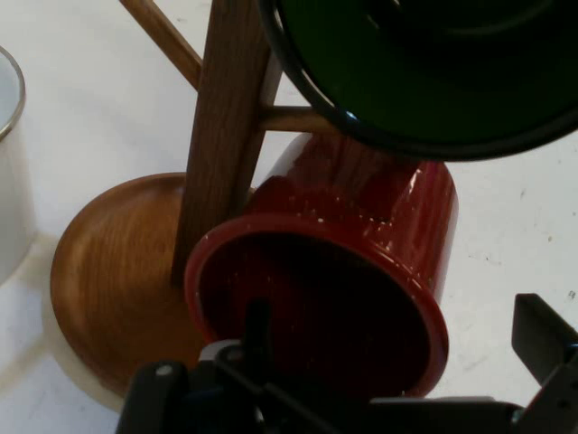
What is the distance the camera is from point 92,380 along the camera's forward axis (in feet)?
0.884

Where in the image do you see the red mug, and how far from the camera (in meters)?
[361,272], 0.250 meters

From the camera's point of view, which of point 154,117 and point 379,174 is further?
point 154,117

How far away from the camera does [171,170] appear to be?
37.0cm

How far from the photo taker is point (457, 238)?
39.1cm

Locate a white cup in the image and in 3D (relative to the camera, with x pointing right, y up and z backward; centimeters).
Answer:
(10, 163), at (-12.5, 2.4, -24.8)

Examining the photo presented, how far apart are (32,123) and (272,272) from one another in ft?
0.739

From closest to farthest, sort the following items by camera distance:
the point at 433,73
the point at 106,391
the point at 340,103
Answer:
the point at 340,103 → the point at 433,73 → the point at 106,391

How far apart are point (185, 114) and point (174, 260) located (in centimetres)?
16.3

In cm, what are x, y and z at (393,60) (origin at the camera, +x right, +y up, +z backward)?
(3.2, 4.8, -17.0)

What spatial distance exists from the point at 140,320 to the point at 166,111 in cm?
18.3

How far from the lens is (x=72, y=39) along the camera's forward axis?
1.429 ft

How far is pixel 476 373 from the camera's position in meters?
0.321

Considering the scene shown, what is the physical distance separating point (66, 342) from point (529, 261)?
30.7cm

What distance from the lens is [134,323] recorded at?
27.8 centimetres

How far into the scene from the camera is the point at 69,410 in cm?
25.7

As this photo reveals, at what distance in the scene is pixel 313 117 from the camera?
7.72 inches

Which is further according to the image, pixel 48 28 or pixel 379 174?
pixel 48 28

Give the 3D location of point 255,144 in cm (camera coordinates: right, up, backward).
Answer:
(-1.4, 2.9, -21.7)
